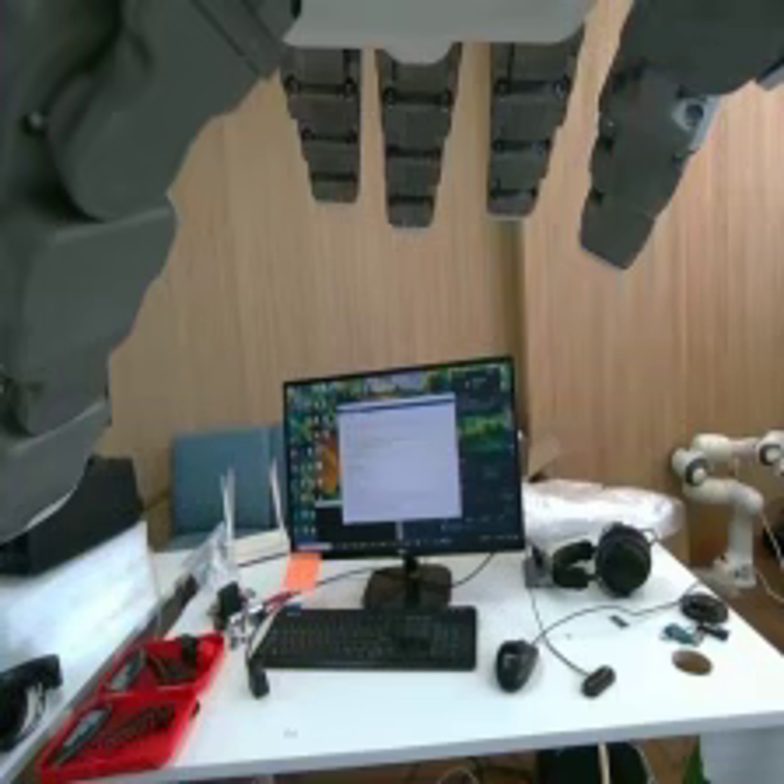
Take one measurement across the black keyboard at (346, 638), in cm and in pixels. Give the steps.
Actual span ≈ 43.5 cm
Endpoints: (264, 637), (474, 641)
Span in pixels = √((474 − 264)² + (641 − 637)²) = 210 px
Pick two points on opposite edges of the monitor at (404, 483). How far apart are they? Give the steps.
Actual span ≈ 53.8 cm
Endpoints: (289, 492), (520, 475)
Span in pixels = √((520 − 289)² + (492 − 475)²) = 232 px
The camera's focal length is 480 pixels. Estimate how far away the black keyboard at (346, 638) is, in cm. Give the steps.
Depth = focal length × actual span ÷ span in pixels = 480 × 43.5 ÷ 210 = 99.4 cm
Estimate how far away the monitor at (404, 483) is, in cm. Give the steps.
Depth = focal length × actual span ÷ span in pixels = 480 × 53.8 ÷ 232 = 111.3 cm
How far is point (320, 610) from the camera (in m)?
1.073
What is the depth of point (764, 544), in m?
2.806
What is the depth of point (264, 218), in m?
2.870
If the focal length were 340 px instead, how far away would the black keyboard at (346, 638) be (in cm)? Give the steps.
Depth = focal length × actual span ÷ span in pixels = 340 × 43.5 ÷ 210 = 70.4 cm
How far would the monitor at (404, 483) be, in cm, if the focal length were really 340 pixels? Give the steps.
Depth = focal length × actual span ÷ span in pixels = 340 × 53.8 ÷ 232 = 78.8 cm
